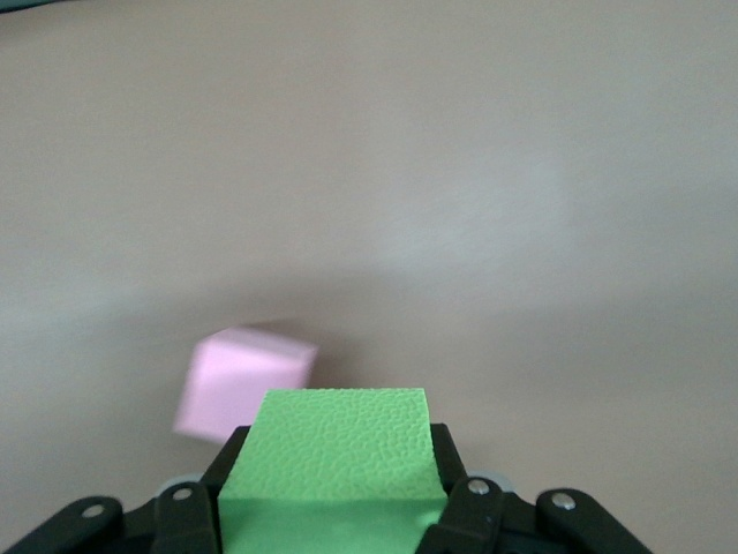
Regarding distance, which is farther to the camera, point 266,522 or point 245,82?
point 245,82

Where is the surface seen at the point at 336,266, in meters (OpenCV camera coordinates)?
(-0.027, -0.010, 0.335)

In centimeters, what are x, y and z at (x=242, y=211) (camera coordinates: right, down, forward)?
(-9.6, -5.0, 33.4)

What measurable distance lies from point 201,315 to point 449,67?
263 millimetres

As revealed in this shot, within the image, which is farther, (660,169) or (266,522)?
(660,169)

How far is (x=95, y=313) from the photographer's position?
1.097ft

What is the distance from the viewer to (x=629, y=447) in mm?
339

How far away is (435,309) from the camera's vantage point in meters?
0.336

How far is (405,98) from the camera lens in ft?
1.090

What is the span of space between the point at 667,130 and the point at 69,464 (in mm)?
519

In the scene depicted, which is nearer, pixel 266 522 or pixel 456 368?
pixel 266 522

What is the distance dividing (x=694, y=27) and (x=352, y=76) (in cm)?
25.9

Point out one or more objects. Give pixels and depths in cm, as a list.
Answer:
- green block (329,457): 12.8 cm

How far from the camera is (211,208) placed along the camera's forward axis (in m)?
0.333

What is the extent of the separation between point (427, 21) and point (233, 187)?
0.626 ft

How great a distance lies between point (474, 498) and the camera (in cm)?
10.8

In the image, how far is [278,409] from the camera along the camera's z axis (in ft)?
0.508

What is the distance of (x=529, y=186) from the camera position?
13.16 inches
